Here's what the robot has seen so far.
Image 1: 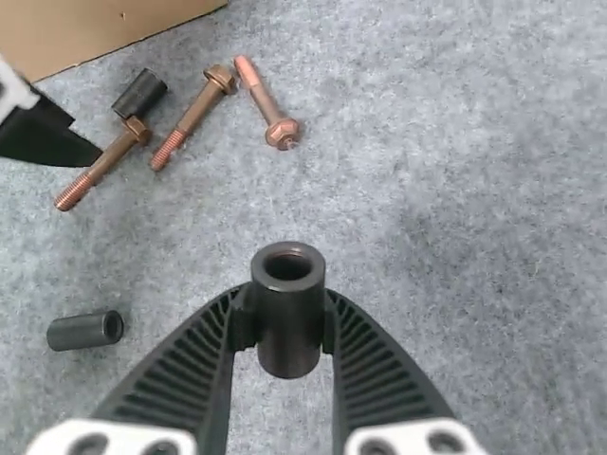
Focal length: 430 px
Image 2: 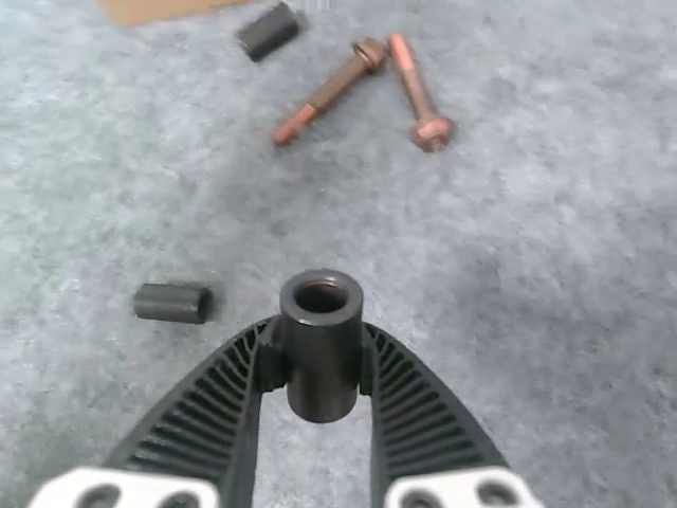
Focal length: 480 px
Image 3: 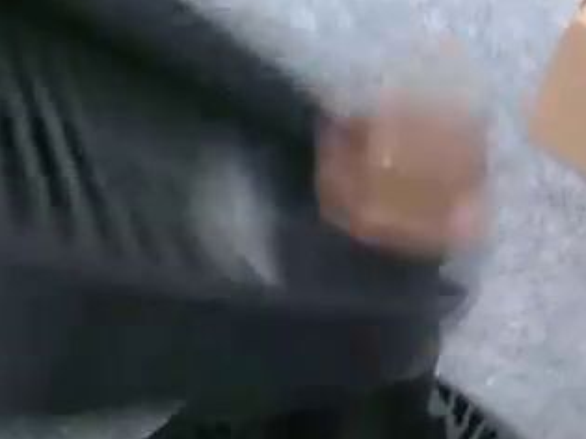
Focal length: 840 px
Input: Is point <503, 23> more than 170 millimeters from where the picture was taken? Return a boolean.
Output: True
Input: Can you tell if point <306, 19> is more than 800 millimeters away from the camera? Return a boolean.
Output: False
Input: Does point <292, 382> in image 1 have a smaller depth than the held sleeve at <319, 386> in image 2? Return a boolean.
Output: False
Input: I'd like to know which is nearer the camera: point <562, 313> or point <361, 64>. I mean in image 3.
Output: Point <562, 313>
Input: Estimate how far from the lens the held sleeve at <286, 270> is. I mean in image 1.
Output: 123 millimeters
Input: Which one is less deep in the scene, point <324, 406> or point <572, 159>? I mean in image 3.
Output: Point <324, 406>
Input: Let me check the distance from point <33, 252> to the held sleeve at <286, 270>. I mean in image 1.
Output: 217 millimeters
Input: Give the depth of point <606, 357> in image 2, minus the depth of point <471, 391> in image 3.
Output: -89 millimeters
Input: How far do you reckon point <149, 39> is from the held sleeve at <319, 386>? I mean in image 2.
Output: 281 millimeters
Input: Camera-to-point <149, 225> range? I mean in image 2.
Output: 263 millimeters
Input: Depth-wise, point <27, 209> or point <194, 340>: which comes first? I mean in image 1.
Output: Point <194, 340>
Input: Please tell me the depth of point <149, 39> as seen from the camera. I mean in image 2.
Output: 306 millimeters
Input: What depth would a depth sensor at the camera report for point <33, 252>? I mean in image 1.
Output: 265 millimeters
